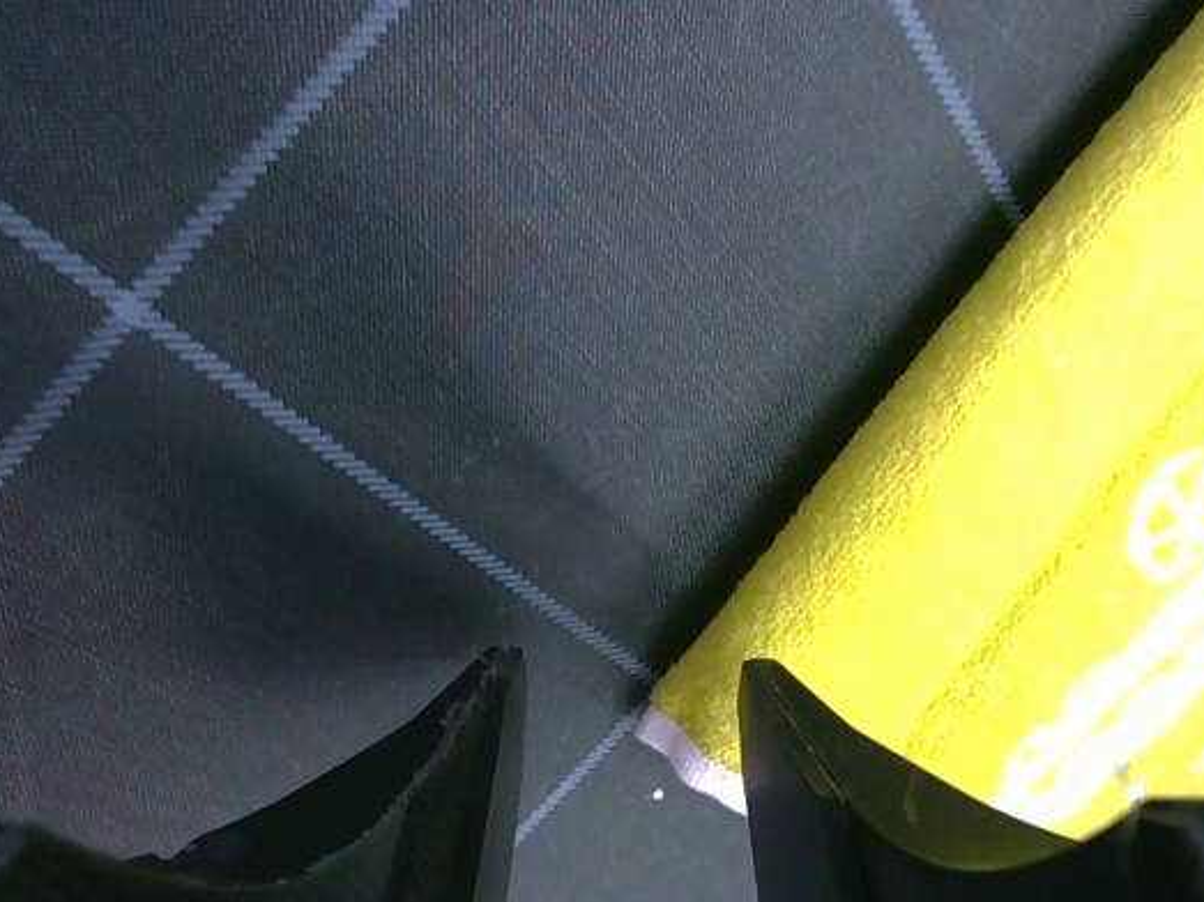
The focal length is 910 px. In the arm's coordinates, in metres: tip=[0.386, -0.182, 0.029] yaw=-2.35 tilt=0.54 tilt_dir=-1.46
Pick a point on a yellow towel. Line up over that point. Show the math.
Yellow towel: pixel (1080, 576)
Going straight down, the gripper lands at: (601, 622)
Gap right in the image ≈ 0.104 m
Gap up in the image ≈ -0.006 m, ignoring height (the point only appears above the landing spot because of the viewpoint)
Image right, in the arm's axes = (cos(yaw), sin(yaw)) = (cos(-2.35), sin(-2.35)) = (-0.703, -0.711)
Image up, in the arm's axes = (-sin(yaw), cos(yaw)) = (0.711, -0.703)
Move = gap right * image right + gap up * image up = 0.104 * (-0.703, -0.711) + (-0.006) * (0.711, -0.703) = (-0.077, -0.070) m
New position = tip + move = (0.386, -0.182) + (-0.077, -0.070) = (0.309, -0.252) m
Length of the move = sqrt((-0.077)^2 + (-0.070)^2) = 0.104 m
Lined up before the move (within 0.02 m)? 0.104 >= 0.02, so no
